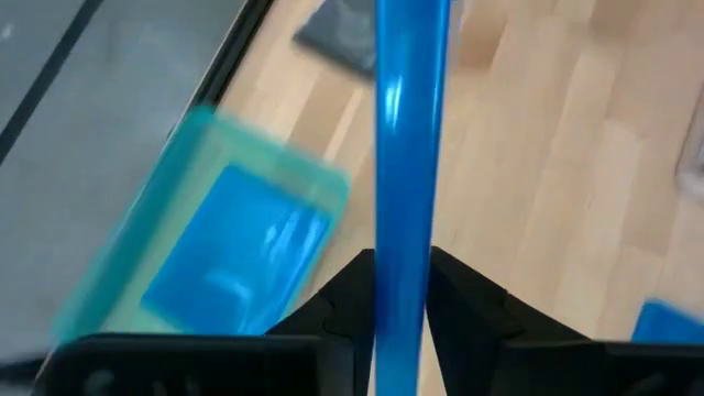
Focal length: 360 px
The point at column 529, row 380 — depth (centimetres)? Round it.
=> 5 centimetres
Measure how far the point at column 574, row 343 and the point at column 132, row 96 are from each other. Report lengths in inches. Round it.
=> 70 inches
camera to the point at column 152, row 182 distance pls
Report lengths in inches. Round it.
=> 14 inches
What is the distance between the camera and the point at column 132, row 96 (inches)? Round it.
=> 58 inches
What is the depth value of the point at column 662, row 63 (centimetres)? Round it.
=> 42 centimetres
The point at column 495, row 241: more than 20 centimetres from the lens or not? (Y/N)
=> Y
